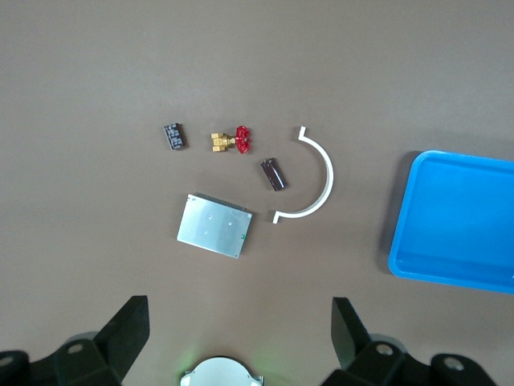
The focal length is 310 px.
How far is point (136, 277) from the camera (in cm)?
68.3
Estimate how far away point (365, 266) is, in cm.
66.7
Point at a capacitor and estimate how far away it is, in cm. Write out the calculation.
Position in the image: (275, 174)
Endpoints: (266, 159), (281, 190)
Size in pixels = √((281 − 266)² + (190 − 159)²) = 34 px
Real size ≈ 6.8 cm
Depth = focal length × real size ÷ size in pixels = 310 × 6.8 ÷ 34 = 62.0 cm
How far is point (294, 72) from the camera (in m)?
0.593
